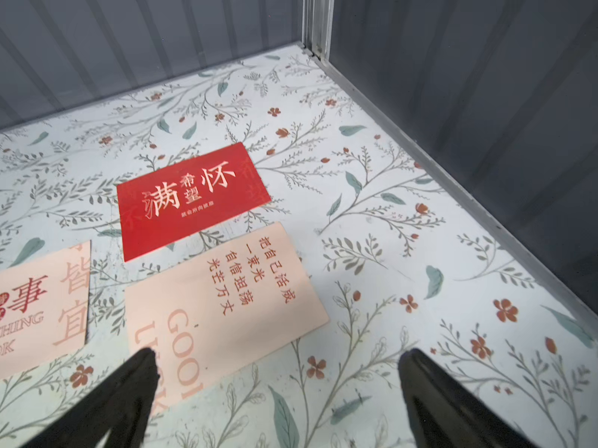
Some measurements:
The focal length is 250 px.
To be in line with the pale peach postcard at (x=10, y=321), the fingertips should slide 219 millimeters left.
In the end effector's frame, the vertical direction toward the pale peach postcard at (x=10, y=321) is down.
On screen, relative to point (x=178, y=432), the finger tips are higher.
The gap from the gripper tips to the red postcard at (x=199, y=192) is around 203 millimeters.
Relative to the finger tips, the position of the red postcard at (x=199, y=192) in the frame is higher.
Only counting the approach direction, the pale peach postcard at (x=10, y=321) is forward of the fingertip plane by 82 millimeters.
